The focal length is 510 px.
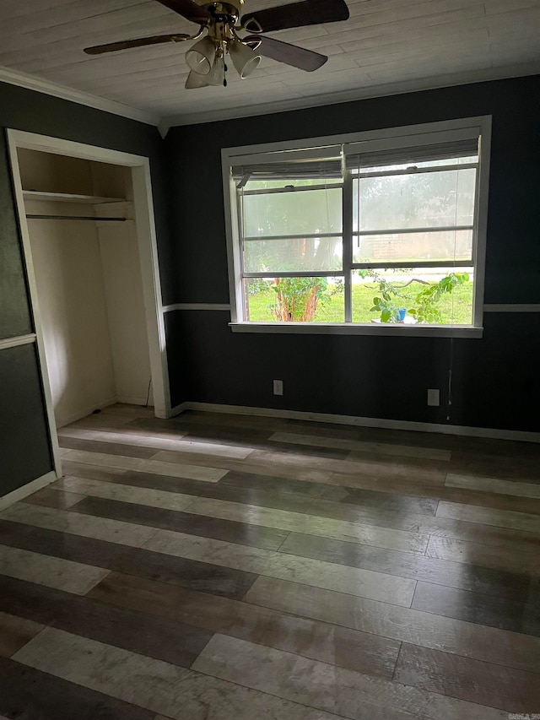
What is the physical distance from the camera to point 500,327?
12.0 ft

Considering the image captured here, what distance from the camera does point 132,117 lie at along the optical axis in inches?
158

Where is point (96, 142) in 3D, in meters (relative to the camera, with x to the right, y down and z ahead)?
(-1.26, -1.58, 3.70)

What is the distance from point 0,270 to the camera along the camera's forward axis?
3014 mm

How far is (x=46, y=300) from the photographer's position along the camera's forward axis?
4449mm

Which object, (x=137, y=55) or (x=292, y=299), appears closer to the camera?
(x=137, y=55)

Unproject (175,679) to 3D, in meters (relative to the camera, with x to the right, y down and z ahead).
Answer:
(-0.34, 1.14, 1.81)

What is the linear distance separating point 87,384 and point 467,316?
3.47 metres

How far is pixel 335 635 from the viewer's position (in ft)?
6.51

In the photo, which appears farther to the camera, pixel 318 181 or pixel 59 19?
pixel 318 181

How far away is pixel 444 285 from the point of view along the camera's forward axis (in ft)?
12.6

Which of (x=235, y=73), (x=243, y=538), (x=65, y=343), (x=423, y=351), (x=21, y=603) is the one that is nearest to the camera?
(x=21, y=603)

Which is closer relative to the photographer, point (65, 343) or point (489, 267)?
point (489, 267)

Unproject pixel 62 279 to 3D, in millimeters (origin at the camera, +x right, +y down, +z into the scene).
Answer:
(-1870, -721, 4582)

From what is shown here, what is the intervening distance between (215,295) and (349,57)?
2.17 m

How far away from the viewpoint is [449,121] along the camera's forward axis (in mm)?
3535

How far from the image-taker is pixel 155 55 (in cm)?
280

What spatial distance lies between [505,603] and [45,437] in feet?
9.22

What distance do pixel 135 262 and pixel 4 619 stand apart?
333 centimetres

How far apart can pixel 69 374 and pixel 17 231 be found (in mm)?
1881

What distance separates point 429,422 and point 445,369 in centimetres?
45

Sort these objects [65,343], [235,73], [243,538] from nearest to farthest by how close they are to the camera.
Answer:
[243,538] < [235,73] < [65,343]

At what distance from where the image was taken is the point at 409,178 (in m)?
3.75
